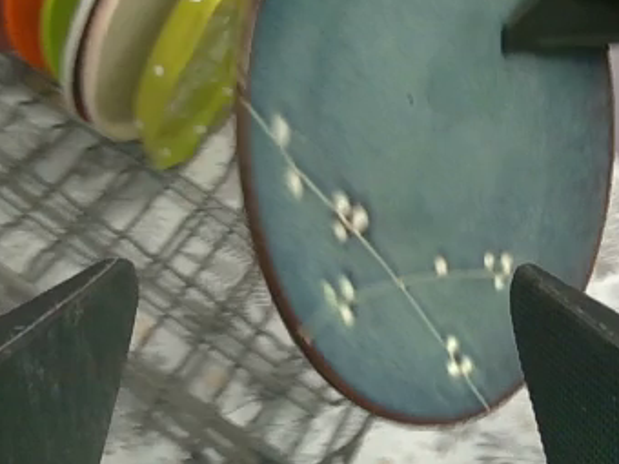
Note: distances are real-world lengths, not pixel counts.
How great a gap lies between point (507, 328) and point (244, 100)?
154mm

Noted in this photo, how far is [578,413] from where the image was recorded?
10.9 cm

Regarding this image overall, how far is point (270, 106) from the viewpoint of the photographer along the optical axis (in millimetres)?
200

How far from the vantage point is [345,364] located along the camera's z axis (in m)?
0.22

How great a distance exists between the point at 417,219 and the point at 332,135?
0.05 m

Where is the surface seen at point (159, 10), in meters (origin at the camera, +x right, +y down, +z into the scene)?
(-0.085, -0.126, 0.400)

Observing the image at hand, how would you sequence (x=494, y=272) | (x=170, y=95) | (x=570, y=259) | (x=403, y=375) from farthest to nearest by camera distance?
1. (x=170, y=95)
2. (x=570, y=259)
3. (x=494, y=272)
4. (x=403, y=375)

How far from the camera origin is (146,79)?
1.335 feet

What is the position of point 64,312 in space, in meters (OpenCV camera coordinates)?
(-0.038, 0.012, 0.114)

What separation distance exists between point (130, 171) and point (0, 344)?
443mm

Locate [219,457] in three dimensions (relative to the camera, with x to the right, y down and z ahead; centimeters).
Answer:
(-5.6, 14.1, 45.7)

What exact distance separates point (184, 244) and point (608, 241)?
0.44 m

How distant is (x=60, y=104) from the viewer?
0.53 m

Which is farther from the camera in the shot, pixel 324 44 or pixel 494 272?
pixel 494 272

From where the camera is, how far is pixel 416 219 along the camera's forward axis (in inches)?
10.12

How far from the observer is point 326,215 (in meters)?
0.22

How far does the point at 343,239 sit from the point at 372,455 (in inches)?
12.46

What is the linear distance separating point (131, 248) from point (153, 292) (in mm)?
35

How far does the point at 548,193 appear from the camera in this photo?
12.09 inches

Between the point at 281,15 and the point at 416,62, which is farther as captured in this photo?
the point at 416,62

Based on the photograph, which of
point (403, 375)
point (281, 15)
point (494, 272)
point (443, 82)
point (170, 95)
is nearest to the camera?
point (281, 15)

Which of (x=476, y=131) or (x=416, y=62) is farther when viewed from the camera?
(x=476, y=131)

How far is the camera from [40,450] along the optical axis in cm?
10.5
